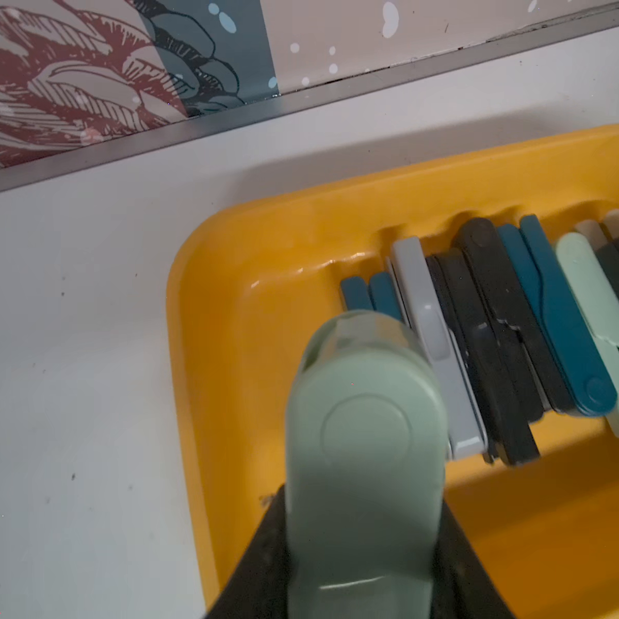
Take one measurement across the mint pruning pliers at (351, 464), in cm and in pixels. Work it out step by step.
Physical size ≈ 3.3 cm
Edges: (285, 463), (445, 466)
Apparent size = sqrt((445 - 285)^2 + (466 - 463)^2) = 160 px
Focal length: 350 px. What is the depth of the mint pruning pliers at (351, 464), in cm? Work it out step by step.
Distance = focal length * physical size / apparent size = 350 * 3.3 / 160 = 7.2 cm
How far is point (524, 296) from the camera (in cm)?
24.9
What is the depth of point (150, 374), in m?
0.247
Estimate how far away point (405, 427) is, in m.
0.069
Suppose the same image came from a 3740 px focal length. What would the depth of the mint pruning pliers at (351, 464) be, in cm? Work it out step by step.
Distance = focal length * physical size / apparent size = 3740 * 3.3 / 160 = 77.1 cm
